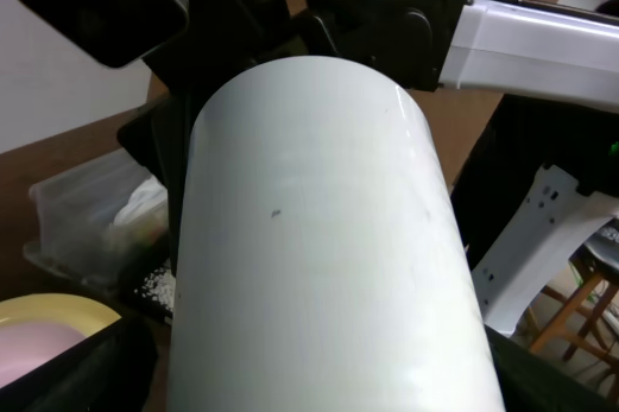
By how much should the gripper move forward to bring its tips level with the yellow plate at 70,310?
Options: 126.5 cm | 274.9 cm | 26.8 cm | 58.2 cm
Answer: 26.8 cm
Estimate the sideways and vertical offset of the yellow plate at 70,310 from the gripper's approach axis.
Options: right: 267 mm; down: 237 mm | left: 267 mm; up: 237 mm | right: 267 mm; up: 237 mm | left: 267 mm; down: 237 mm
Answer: left: 267 mm; down: 237 mm
